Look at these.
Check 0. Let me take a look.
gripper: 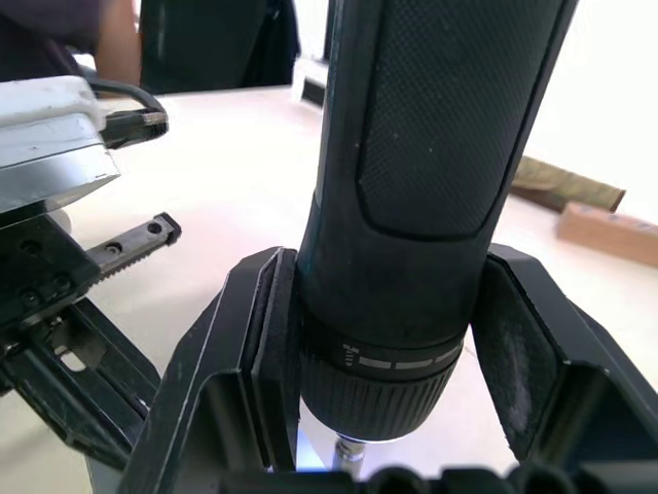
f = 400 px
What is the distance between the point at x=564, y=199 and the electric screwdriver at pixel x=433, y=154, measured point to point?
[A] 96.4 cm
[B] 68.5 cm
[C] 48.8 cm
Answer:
[C]
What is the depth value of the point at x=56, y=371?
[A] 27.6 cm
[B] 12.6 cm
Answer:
[B]
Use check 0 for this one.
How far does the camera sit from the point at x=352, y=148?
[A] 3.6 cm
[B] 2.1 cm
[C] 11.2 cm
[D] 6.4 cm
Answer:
[D]
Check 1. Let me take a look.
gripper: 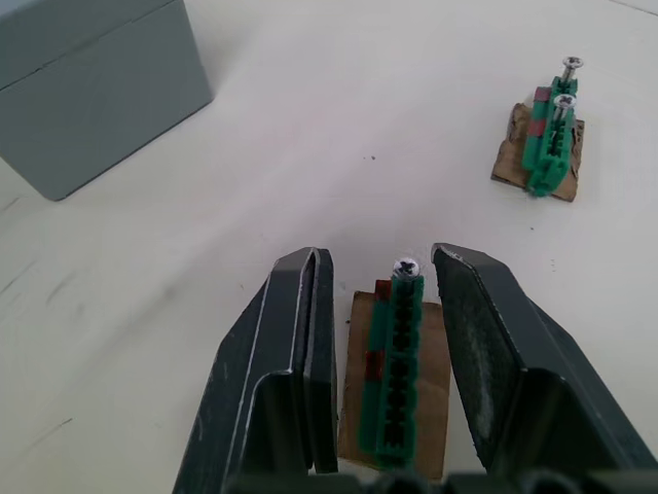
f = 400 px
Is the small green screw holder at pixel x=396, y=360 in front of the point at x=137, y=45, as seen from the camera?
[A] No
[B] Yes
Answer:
[B]
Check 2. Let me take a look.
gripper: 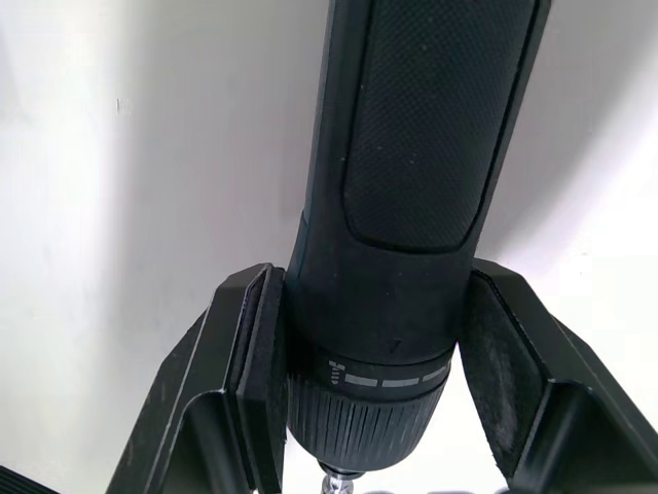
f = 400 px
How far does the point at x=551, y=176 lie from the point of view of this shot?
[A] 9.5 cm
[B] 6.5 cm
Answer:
[A]
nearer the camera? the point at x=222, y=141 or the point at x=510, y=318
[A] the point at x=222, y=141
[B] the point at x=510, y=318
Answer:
[B]
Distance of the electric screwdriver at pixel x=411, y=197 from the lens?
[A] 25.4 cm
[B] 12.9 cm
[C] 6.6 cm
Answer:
[C]
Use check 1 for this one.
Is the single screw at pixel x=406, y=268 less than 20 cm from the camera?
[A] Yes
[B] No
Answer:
[A]
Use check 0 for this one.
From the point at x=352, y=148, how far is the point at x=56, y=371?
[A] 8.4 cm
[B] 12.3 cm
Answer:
[B]
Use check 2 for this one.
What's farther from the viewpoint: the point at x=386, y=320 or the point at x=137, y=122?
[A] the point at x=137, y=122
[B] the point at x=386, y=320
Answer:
[A]
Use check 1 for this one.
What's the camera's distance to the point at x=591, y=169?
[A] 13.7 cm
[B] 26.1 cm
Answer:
[A]
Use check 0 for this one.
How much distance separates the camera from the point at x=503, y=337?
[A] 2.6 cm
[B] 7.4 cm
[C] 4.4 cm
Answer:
[B]
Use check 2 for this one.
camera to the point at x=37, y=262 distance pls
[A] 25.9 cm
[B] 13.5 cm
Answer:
[B]
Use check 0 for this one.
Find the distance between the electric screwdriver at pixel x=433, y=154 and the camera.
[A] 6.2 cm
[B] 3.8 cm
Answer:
[A]
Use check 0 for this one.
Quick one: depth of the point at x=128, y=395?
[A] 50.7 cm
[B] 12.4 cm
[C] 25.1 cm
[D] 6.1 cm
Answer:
[B]
